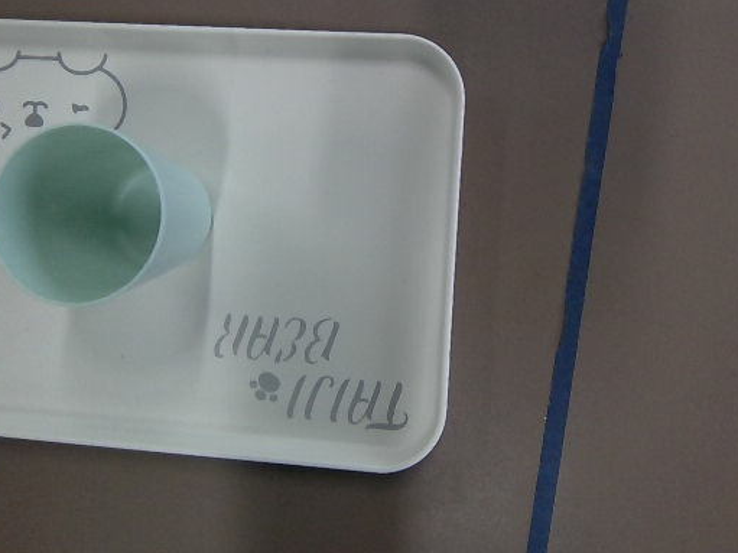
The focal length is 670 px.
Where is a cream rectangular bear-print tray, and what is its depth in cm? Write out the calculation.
Location: (293, 347)
Edge pixels: (185, 452), (201, 28)
Size in the image = √((201 - 185)² + (452 - 28)²) = 424 px
Actual size ≈ 22.4 cm
Distance = focal length · actual size / size in the image = 670 · 22.4 / 424 = 35.4 cm
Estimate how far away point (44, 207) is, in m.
0.31
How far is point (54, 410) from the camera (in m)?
0.36
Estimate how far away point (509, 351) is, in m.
0.34
